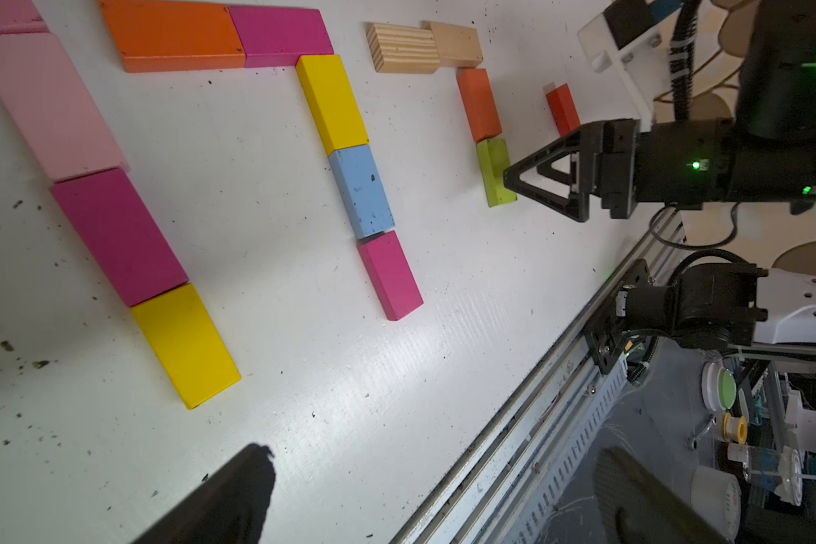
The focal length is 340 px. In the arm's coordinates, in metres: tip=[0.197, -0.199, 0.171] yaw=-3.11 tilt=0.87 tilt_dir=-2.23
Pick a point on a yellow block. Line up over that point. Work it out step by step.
Yellow block: pixel (172, 318)
Spot straight below the gripper: (291, 387)
Error right in the picture ≈ -0.067 m
Error up in the picture ≈ 0.041 m
Picture right, in the arm's axes = (cos(yaw), sin(yaw)) = (cos(-3.11), sin(-3.11)) = (-1.000, -0.032)
Picture up, in the arm's axes = (-sin(yaw), cos(yaw)) = (0.032, -1.000)
Move = error right · picture right + error up · picture up = -0.067 · (-1.000, -0.032) + 0.041 · (0.032, -1.000) = (0.068, -0.039) m
Goal = tip + move = (0.197, -0.199) + (0.068, -0.039) = (0.265, -0.238) m
Distance to move = √(0.068² + (-0.039)²) = 0.078 m
Already lined up (within 0.02 m)? 0.078 ≥ 0.02, so no
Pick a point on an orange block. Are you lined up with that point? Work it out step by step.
Orange block: pixel (168, 36)
Spot straight below the gripper: (291, 387)
Error right in the picture ≈ -0.082 m
Error up in the picture ≈ 0.184 m
Picture right, in the arm's axes = (cos(yaw), sin(yaw)) = (cos(-3.11), sin(-3.11)) = (-1.000, -0.032)
Picture up, in the arm's axes = (-sin(yaw), cos(yaw)) = (0.032, -1.000)
Move = error right · picture right + error up · picture up = -0.082 · (-1.000, -0.032) + 0.184 · (0.032, -1.000) = (0.088, -0.181) m
Goal = tip + move = (0.197, -0.199) + (0.088, -0.181) = (0.285, -0.380) m
Distance to move = √(0.088² + (-0.181)²) = 0.201 m
Lined up (within 0.02 m)? 0.201 ≥ 0.02, so no
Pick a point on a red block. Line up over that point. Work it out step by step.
Red block: pixel (559, 96)
Spot straight below the gripper: (291, 387)
Error right in the picture ≈ 0.277 m
Error up in the picture ≈ 0.295 m
Picture right, in the arm's axes = (cos(yaw), sin(yaw)) = (cos(-3.11), sin(-3.11)) = (-1.000, -0.032)
Picture up, in the arm's axes = (-sin(yaw), cos(yaw)) = (0.032, -1.000)
Move = error right · picture right + error up · picture up = 0.277 · (-1.000, -0.032) + 0.295 · (0.032, -1.000) = (-0.268, -0.304) m
Goal = tip + move = (0.197, -0.199) + (-0.268, -0.304) = (-0.071, -0.503) m
Distance to move = √((-0.268)² + (-0.304)²) = 0.405 m
Already lined up (within 0.02 m)? 0.405 ≥ 0.02, so no
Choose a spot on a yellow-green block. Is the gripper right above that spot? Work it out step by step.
Yellow-green block: pixel (492, 149)
Spot straight below the gripper: (291, 387)
Error right in the picture ≈ 0.168 m
Error up in the picture ≈ 0.200 m
Picture right, in the arm's axes = (cos(yaw), sin(yaw)) = (cos(-3.11), sin(-3.11)) = (-1.000, -0.032)
Picture up, in the arm's axes = (-sin(yaw), cos(yaw)) = (0.032, -1.000)
Move = error right · picture right + error up · picture up = 0.168 · (-1.000, -0.032) + 0.200 · (0.032, -1.000) = (-0.162, -0.205) m
Goal = tip + move = (0.197, -0.199) + (-0.162, -0.205) = (0.035, -0.404) m
Distance to move = √((-0.162)² + (-0.205)²) = 0.261 m
Lined up (within 0.02 m)? 0.261 ≥ 0.02, so no
